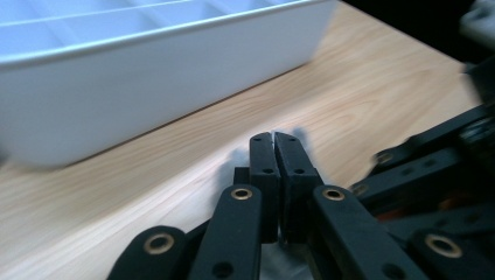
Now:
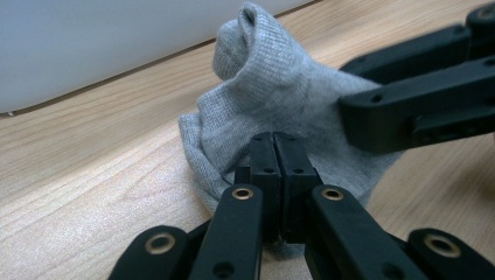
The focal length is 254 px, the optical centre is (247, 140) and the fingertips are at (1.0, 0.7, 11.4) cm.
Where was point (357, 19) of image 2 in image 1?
[328, 83]
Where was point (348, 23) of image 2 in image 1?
[320, 88]
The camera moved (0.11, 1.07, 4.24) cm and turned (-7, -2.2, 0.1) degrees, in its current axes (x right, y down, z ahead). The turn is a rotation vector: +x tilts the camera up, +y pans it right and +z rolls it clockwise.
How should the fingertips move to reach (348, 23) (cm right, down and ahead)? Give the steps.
Match in image 1: (320, 88)
Lens distortion: small
With the camera's turn undone = (320, 88) rotated by (7, 2.2, -0.1) degrees = (333, 54)
Disparity in y = 54 - 23 = 31 px
Pixels from centre = 54 - 140 = -86 px
Depth = (focal length * move down - pixels from centre * move ahead) / disparity = (254 * 1.07 - (-86) * 4.24) / 31 = (271.78 - (-364.64)) / 31 = 636.42 / 31 = 20.5 cm
Right of the camera = (x - centre x) * depth / focal length = (348 - 247) * 20.5 / 254 = 8.2 cm
Down from the camera = (y - centre y) * depth / focal length = (23 - 140) * 20.5 / 254 = -9.4 cm
From the fingertips = (right, down, depth) - fingertips = (8.2, -9.4, 20.5) - (1.0, 0.7, 11.4) = (7.2, -10.1, 9.1) cm
If I closed now, would that point be between the fingertips? no
